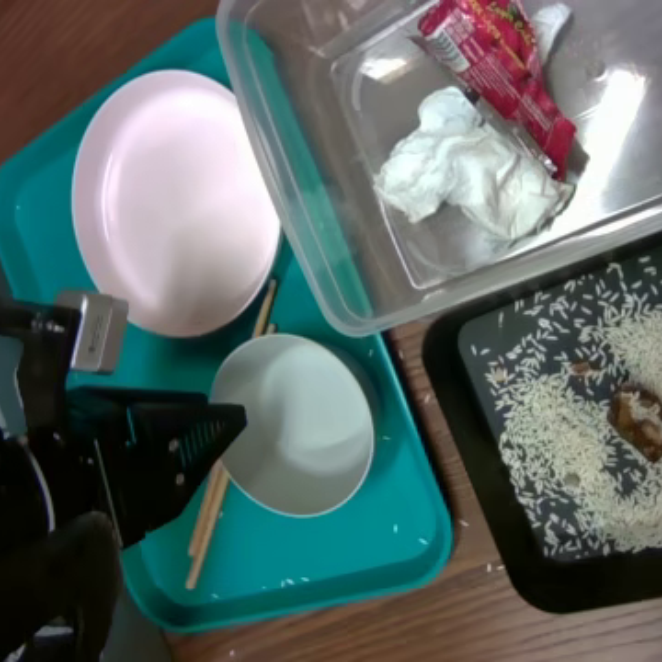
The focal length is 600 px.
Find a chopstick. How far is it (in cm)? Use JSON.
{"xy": [212, 515], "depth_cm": 46.9}
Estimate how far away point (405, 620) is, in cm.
42.7
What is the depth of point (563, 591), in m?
0.361
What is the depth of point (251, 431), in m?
0.418
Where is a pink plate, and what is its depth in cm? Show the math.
Location: (175, 221)
Edge pixels: (125, 86), (213, 330)
Span in the image = sqrt((213 - 125)**2 + (330 - 86)**2) = 259 px
Physical span ~ 18.8 cm
Distance = focal length * physical span / span in the image = 600 * 18.8 / 259 = 43.6 cm
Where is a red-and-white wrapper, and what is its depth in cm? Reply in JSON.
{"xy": [477, 30], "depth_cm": 32.4}
